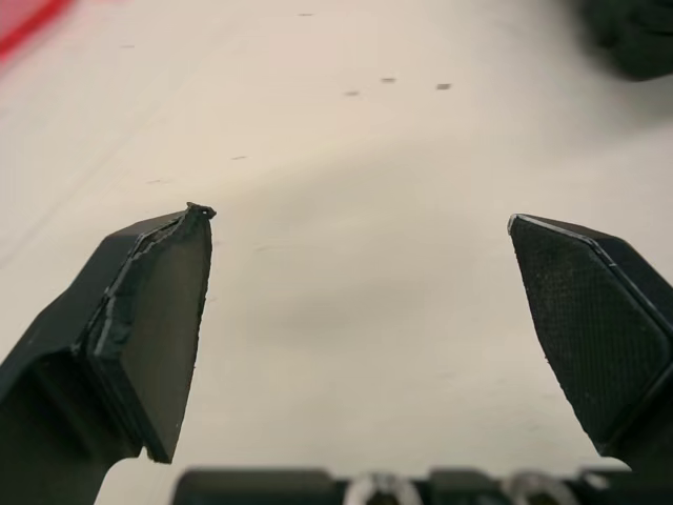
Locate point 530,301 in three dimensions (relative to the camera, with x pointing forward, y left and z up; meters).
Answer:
(0.094, -0.044, -0.012)

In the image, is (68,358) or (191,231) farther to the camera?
(191,231)

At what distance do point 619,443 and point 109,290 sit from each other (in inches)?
3.28

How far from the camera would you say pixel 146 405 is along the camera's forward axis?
0.062 m

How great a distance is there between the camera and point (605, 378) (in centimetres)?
6.8

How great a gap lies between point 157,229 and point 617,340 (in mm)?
80

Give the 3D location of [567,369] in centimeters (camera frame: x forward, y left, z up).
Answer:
(7.9, -4.5, -2.3)

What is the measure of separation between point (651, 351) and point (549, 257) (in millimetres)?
30

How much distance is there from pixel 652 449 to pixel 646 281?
25mm

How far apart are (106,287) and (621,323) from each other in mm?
79

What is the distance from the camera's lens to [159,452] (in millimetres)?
68

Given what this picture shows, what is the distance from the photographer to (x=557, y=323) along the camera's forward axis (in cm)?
8.2

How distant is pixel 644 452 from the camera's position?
6.1 centimetres

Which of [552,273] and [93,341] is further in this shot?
[552,273]

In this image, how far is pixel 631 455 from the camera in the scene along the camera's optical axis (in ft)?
0.207

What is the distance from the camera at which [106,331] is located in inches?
2.23

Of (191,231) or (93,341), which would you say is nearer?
(93,341)

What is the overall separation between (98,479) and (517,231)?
0.317 ft

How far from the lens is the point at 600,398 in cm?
6.9

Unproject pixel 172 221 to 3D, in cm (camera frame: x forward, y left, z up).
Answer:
(8.2, 3.3, 0.6)

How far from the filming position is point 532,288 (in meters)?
0.093
